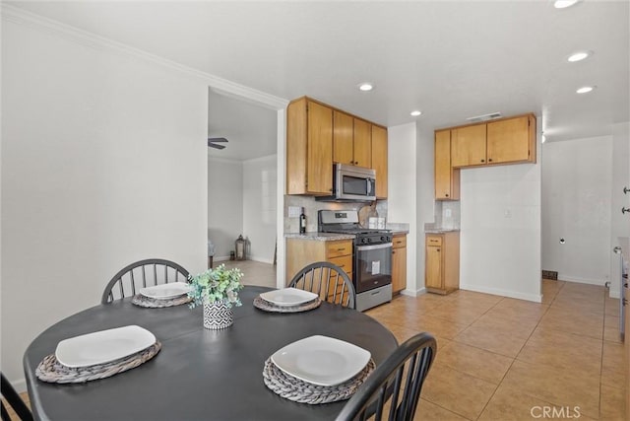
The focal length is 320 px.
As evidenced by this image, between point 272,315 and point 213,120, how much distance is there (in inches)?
150

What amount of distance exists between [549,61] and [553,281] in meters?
4.08

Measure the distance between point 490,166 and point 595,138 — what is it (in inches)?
81.2

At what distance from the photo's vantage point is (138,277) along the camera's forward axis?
2465 millimetres

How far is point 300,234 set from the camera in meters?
3.73

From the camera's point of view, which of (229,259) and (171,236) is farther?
(229,259)

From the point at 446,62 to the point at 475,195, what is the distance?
273 cm

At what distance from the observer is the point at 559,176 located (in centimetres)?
531

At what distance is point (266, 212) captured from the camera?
24.5 ft

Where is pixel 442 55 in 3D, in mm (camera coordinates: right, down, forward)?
(993, -1203, 2465)

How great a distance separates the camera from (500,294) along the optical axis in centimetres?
440

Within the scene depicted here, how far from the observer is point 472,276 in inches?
185

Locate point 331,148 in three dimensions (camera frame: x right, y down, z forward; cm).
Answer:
(19, -73, 375)

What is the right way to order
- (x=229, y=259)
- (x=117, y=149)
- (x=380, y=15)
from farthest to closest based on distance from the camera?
(x=229, y=259) → (x=117, y=149) → (x=380, y=15)

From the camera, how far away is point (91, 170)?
2219mm

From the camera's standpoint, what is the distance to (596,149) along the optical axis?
4.98 metres

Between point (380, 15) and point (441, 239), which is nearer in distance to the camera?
point (380, 15)

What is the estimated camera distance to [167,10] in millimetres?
1930

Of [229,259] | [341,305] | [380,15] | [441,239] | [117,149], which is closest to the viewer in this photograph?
[341,305]

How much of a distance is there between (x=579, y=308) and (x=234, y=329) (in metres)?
4.38

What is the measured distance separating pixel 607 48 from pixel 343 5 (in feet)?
6.84

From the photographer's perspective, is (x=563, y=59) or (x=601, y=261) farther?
(x=601, y=261)

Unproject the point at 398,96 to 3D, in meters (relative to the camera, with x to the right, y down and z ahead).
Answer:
(0.88, -1.20, 3.34)
